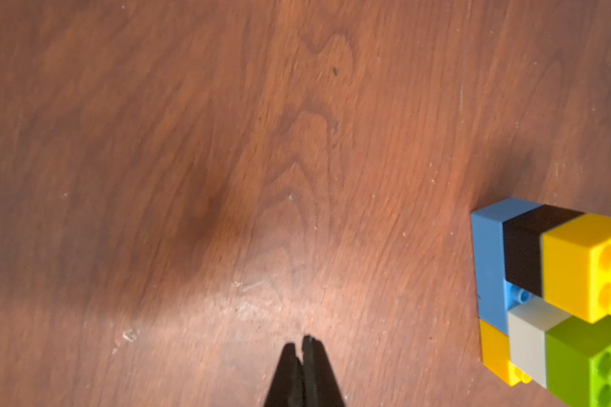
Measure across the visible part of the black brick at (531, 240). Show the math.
Actual size ≈ 4.1 cm
Edge pixels: (510, 282), (550, 205)
Size in the image = √((550 - 510)² + (282 - 205)²) = 87 px
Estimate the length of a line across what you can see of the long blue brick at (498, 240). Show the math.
Actual size ≈ 6.7 cm
Edge pixels: (480, 317), (509, 198)
Size in the image = √((509 - 480)² + (317 - 198)²) = 122 px
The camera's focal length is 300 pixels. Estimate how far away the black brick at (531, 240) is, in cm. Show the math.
Depth = focal length · actual size / size in the image = 300 · 4.1 / 87 = 14.1 cm
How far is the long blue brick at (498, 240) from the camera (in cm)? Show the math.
Depth = focal length · actual size / size in the image = 300 · 6.7 / 122 = 16.5 cm
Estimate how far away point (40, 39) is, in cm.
9.9
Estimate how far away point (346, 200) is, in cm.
14.2
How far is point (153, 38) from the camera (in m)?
0.11
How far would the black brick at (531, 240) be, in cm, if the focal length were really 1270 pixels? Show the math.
Depth = focal length · actual size / size in the image = 1270 · 4.1 / 87 = 59.9 cm
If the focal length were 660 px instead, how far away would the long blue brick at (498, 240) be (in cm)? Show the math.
Depth = focal length · actual size / size in the image = 660 · 6.7 / 122 = 36.2 cm
